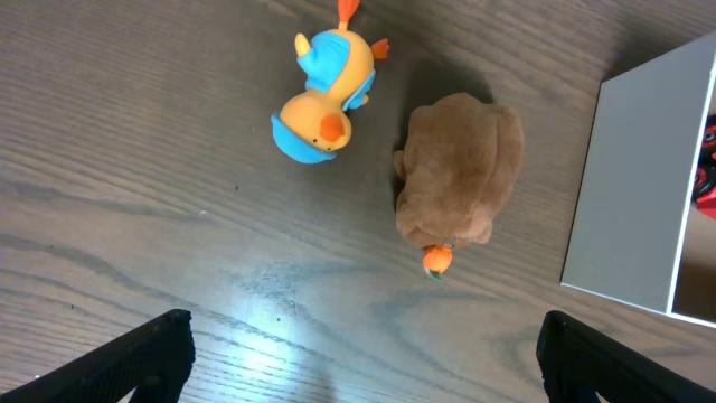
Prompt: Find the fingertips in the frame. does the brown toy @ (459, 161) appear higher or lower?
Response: Higher.

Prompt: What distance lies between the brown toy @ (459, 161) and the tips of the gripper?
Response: 0.155 meters.

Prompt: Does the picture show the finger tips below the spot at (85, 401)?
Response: No.

